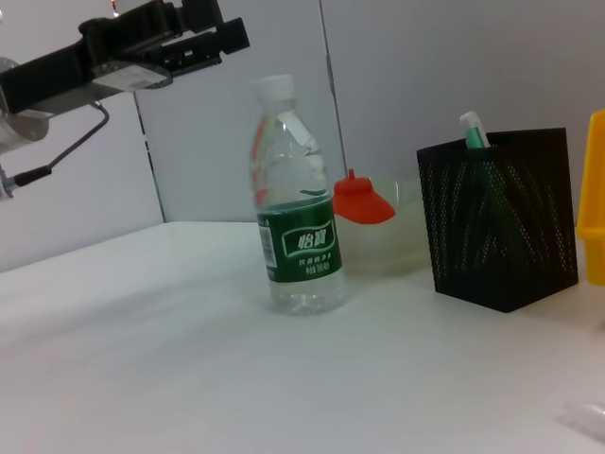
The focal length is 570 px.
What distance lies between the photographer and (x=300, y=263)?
0.423 metres

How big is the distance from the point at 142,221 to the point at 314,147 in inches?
24.44

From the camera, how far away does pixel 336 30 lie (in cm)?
68.5

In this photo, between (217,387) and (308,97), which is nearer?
(217,387)

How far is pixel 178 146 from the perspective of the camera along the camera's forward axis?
36.76 inches

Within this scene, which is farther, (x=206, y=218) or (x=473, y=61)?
(x=206, y=218)

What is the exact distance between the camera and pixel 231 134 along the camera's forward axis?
0.848 m

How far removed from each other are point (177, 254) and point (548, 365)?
1.705 ft

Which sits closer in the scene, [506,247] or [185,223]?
[506,247]

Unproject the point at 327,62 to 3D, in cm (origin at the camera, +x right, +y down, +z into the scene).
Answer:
(2.3, -20.3, 70.6)

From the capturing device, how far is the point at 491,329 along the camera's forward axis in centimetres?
35.4

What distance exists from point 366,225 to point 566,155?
0.162 meters

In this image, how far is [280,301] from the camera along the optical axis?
441mm

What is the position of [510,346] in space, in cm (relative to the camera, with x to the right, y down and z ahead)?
(11.4, 6.7, 32.7)

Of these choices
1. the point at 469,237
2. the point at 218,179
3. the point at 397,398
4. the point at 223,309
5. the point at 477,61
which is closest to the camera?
the point at 397,398

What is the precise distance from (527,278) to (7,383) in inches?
14.20

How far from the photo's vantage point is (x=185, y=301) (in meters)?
0.521

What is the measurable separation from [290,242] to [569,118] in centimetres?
30.2

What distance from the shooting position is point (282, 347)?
1.251 feet

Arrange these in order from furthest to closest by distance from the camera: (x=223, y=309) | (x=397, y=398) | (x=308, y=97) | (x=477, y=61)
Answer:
(x=308, y=97)
(x=477, y=61)
(x=223, y=309)
(x=397, y=398)

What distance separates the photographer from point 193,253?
718 millimetres

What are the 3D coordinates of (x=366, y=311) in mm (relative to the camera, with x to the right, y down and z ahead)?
(42, 61, 420)

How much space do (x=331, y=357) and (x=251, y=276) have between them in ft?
0.754
